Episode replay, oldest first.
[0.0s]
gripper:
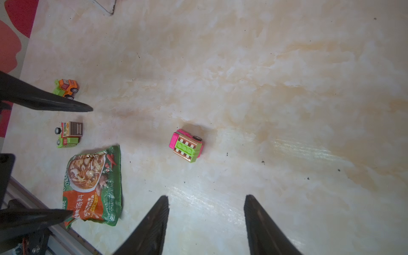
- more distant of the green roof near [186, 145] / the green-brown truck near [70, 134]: The green-brown truck
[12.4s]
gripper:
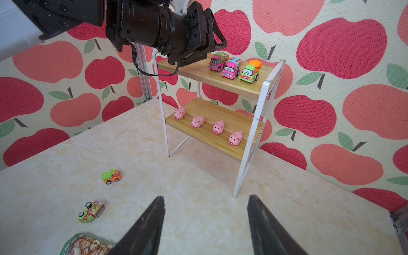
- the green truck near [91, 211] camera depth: 38.0 cm
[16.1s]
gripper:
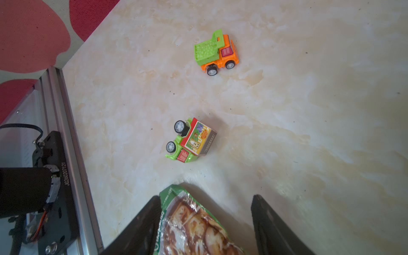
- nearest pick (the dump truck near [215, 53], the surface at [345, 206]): The surface at [345, 206]
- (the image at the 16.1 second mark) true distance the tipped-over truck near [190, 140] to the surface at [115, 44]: 27.9 cm
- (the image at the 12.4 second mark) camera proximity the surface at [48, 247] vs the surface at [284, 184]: The surface at [48, 247]
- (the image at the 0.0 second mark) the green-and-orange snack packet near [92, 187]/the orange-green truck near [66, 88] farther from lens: The orange-green truck
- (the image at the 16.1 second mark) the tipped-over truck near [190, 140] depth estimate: 14.5 cm
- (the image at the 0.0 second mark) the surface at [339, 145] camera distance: 14.9 cm
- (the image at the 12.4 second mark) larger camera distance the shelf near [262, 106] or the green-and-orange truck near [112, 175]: The green-and-orange truck
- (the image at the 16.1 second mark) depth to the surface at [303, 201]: 12.2 cm
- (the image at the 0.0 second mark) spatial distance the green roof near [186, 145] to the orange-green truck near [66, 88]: 34.0 cm
